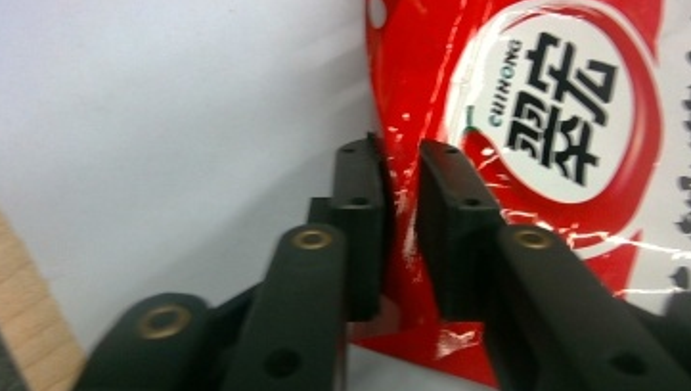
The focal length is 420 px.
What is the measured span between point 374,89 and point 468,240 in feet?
0.167

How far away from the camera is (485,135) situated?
10.4 centimetres

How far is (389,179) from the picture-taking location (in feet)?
0.330

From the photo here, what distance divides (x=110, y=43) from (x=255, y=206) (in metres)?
0.060

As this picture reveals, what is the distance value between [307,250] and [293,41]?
0.238 feet

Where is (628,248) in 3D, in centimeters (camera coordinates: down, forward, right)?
(1.4, 10.2, 7.3)

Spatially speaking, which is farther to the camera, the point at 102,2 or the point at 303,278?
the point at 102,2

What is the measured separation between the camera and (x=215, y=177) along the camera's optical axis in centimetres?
10.7

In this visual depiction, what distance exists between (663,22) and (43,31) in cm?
18.3

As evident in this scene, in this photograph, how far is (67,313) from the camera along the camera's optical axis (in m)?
0.097

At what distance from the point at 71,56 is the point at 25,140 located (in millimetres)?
25

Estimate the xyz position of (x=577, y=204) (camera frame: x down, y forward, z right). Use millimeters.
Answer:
(2, 109, 63)

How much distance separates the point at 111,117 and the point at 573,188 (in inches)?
4.85

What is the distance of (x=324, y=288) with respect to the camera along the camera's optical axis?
6.3 cm

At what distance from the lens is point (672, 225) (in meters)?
0.108

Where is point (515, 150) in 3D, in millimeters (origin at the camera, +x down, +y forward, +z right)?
(-12, 106, 45)

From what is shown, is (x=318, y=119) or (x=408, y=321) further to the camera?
(x=318, y=119)

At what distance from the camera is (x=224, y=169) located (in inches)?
4.25

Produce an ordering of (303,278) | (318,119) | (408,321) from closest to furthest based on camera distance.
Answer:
1. (303,278)
2. (408,321)
3. (318,119)

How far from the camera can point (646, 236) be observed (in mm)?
107

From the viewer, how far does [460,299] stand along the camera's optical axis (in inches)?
3.16

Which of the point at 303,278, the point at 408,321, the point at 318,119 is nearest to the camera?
the point at 303,278
